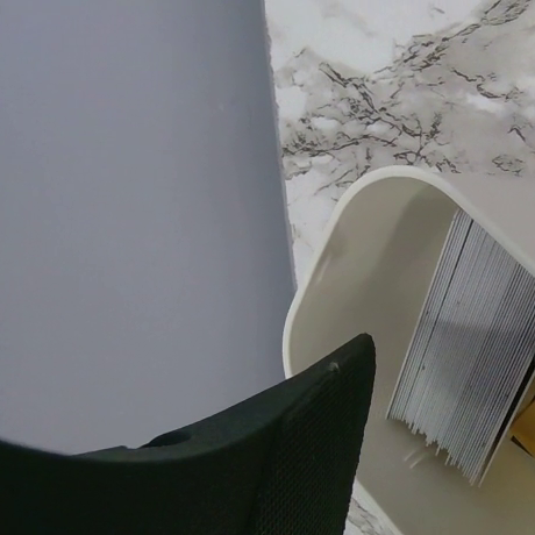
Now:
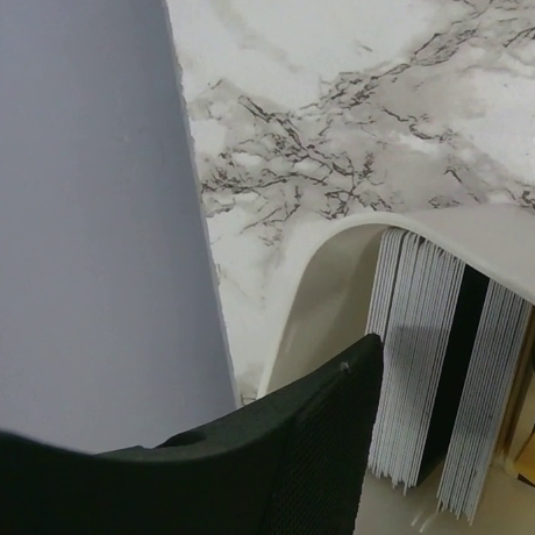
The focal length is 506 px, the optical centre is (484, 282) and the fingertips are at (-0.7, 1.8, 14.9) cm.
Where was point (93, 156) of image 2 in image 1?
[192, 120]
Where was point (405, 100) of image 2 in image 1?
[473, 60]
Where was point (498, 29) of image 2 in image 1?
out of view
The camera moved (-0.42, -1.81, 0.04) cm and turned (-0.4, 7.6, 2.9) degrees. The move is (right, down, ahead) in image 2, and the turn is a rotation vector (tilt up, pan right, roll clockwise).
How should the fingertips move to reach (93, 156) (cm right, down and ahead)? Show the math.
Match in image 1: (192, 120)
Lens distortion: small
Corrected for the turn = (192, 120) rotated by (0.4, -7.6, -2.9) degrees = (85, 119)
Disparity in y = 119 - 156 = -37 px
Pixels from centre = 119 - 282 = -163 px
Depth = (focal length * move down - pixels from centre * move ahead) / disparity = (506 * (-1.81) - (-163) * 0.04) / (-37) = (-915.86 - (-6.52)) / (-37) = -909.34 / (-37) = 24.6 cm
Right of the camera: about -19.3 cm
Down from the camera: about -6.2 cm
Offset = (right, down, depth) - fingertips = (-19.3, -6.2, 24.6) - (-0.7, 1.8, 14.9) = (-18.6, -8.0, 9.7) cm
Would the fingertips close on that exact spot? no
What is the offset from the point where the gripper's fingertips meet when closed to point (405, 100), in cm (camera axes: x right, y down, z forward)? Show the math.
Match in image 1: (473, 60)
Lens distortion: small
Corrected for the turn = (473, 60) rotated by (0.4, -7.6, -2.9) degrees = (394, 55)
Disparity in y = 55 - 100 = -45 px
Pixels from centre = 55 - 282 = -227 px
Depth = (focal length * move down - pixels from centre * move ahead) / disparity = (506 * (-1.81) - (-227) * 0.04) / (-45) = (-915.86 - (-9.08)) / (-45) = -906.78 / (-45) = 20.2 cm
Right of the camera = (x - centre x) * depth / focal length = (405 - 484) * 20.2 / 506 = -3.2 cm
Down from the camera = (y - centre y) * depth / focal length = (100 - 282) * 20.2 / 506 = -7.3 cm
Offset = (right, down, depth) - fingertips = (-3.2, -7.3, 20.2) - (-0.7, 1.8, 14.9) = (-2.5, -9.1, 5.3) cm
Would the fingertips close on that exact spot? no
